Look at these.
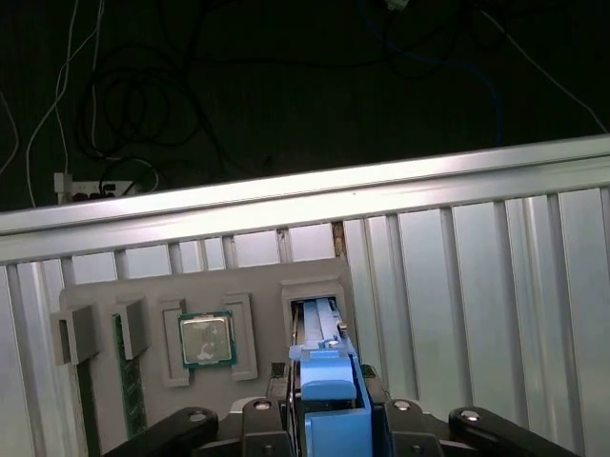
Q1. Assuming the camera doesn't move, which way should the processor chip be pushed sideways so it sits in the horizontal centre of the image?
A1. right

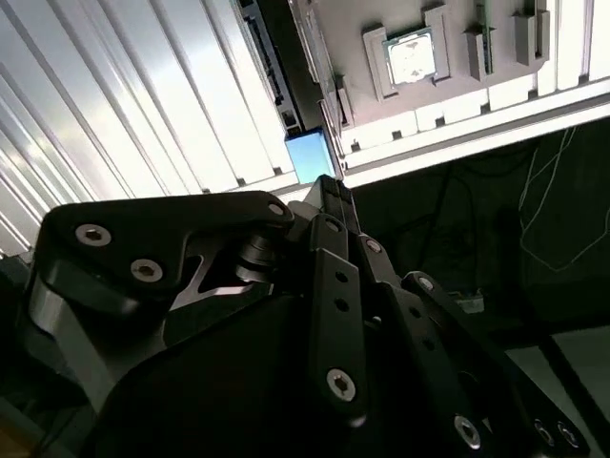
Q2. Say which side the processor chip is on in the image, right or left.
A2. right

